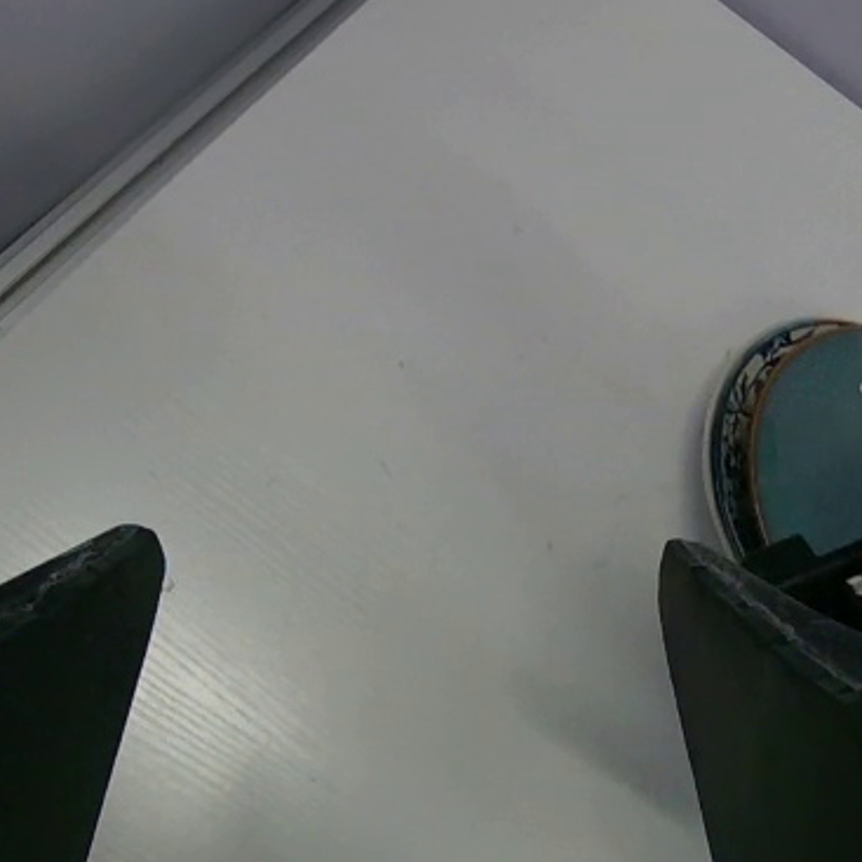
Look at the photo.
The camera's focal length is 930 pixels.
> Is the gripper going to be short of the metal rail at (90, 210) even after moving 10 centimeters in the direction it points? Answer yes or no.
Yes
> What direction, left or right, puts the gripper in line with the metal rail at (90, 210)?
Left
